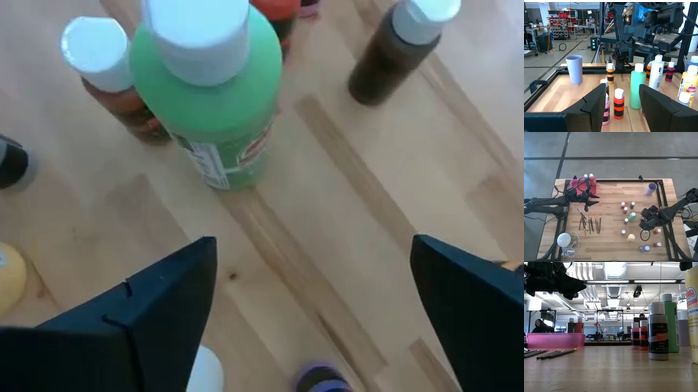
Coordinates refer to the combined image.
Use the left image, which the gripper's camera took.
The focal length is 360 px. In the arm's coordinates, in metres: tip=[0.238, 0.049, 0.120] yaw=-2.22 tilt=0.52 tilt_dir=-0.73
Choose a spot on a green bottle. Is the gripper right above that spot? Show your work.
Green bottle: pixel (210, 93)
Going straight down, the gripper lands at: (295, 249)
Gap right in the picture ≈ -0.035 m
Gap up in the picture ≈ 0.049 m
Picture right, in the arm's axes = (cos(yaw), sin(yaw)) = (cos(-2.22), sin(-2.22)) = (-0.605, -0.797)
Picture up, in the arm's axes = (-sin(yaw), cos(yaw)) = (0.797, -0.605)
Move = gap right * picture right + gap up * picture up = -0.035 * (-0.605, -0.797) + 0.049 * (0.797, -0.605) = (0.060, -0.002) m
New position = tip + move = (0.238, 0.049) + (0.060, -0.002) = (0.298, 0.047) m
Distance to move = sqrt(0.060^2 + (-0.002)^2) = 0.060 m
Lined up (within 0.02 m)? 0.060 >= 0.02, so no
